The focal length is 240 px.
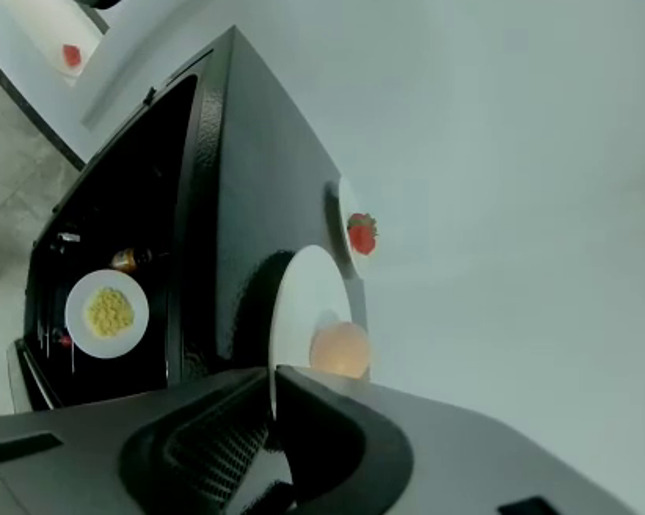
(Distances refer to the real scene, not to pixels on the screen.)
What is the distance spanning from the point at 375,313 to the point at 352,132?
0.54m

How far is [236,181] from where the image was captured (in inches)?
4.52

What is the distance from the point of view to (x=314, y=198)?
0.23 meters

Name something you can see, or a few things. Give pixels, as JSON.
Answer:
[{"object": "egg plate", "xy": [302, 310]}]

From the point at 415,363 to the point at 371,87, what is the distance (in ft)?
2.37

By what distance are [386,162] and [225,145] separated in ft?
2.05

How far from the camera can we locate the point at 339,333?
0.17 meters

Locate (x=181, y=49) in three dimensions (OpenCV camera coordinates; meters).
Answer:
(-0.319, -0.513, 0.391)

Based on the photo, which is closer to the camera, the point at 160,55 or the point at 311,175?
the point at 311,175

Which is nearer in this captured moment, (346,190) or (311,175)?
(311,175)

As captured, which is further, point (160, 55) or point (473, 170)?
point (473, 170)

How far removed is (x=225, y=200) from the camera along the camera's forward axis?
0.343ft

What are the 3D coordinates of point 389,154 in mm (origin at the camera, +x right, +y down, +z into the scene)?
(193, -281, 627)

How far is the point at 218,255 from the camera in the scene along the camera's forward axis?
0.10 meters

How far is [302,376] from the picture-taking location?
0.10 meters

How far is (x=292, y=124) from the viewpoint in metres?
0.21

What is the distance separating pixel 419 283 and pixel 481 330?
0.745 ft

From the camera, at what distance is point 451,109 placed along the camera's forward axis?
50.7 cm
